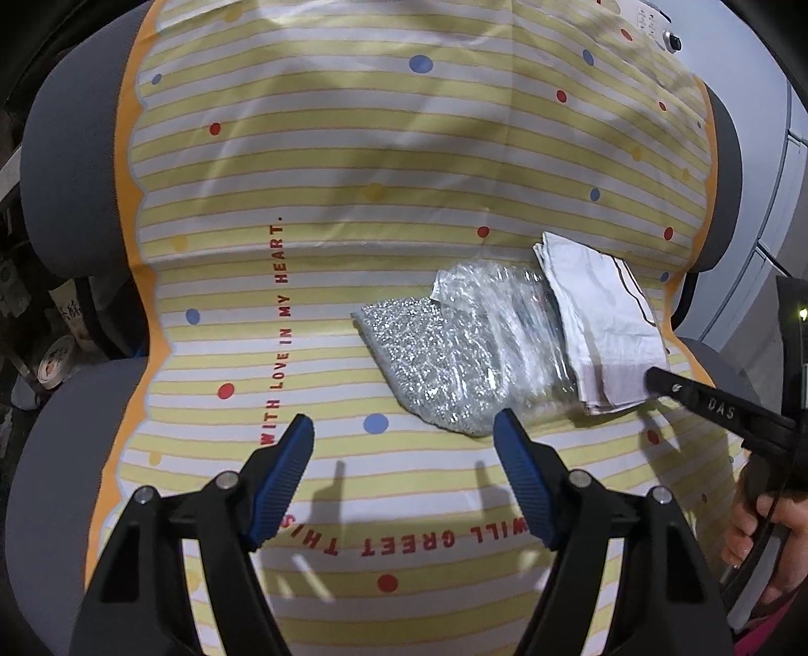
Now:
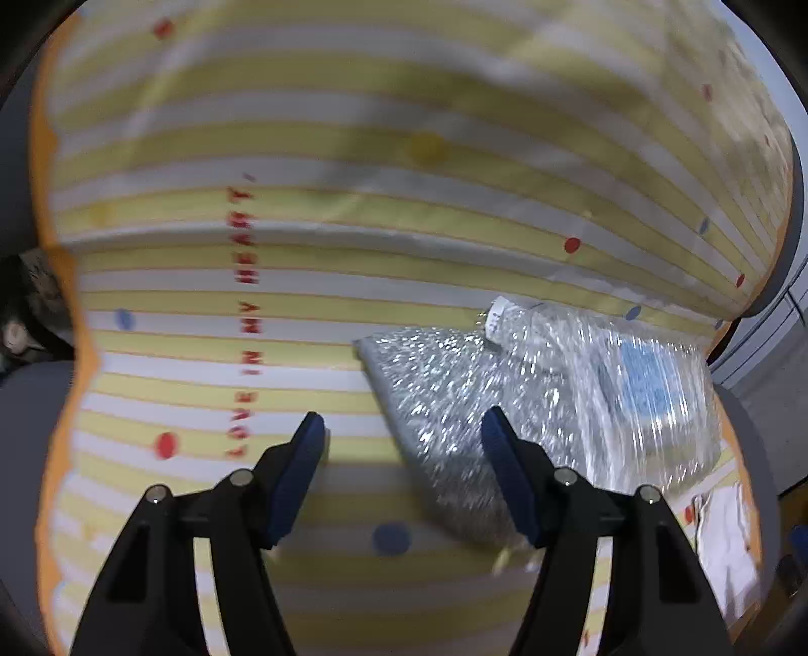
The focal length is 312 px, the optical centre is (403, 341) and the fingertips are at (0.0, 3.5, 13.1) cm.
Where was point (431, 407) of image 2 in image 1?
[406, 349]
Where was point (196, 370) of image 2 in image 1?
[246, 345]
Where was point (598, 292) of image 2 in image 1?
[518, 262]
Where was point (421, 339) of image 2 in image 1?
[393, 307]
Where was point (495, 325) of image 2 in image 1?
[439, 290]
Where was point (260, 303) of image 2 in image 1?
[289, 295]
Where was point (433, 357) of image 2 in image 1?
[402, 318]
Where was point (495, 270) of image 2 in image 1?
[433, 257]
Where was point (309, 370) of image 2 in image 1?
[324, 337]
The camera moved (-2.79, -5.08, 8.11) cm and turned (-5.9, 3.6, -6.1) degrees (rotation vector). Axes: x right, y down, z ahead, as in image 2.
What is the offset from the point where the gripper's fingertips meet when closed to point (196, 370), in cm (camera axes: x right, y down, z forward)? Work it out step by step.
Same point in image 1: (246, 345)
Lens distortion: too large to triangulate
Depth by eye ≈ 14.5 cm
Right of the camera ≈ -11.5 cm
Down from the camera ≈ 1.6 cm
Offset = (right, down, depth) − fingertips = (-11.5, 1.6, 14.5) − (0.0, 3.5, 13.1) = (-11.5, -1.9, 1.4) cm
Between the fingers? no
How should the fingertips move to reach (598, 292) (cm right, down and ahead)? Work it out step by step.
Same point in image 1: (518, 262)
Lens distortion: too large to triangulate
Depth by eye ≈ 15.5 cm
Right of the camera ≈ 11.4 cm
Down from the camera ≈ -2.8 cm
Offset = (right, down, depth) − fingertips = (11.4, -2.8, 15.5) − (0.0, 3.5, 13.1) = (11.4, -6.3, 2.4) cm
Between the fingers? no
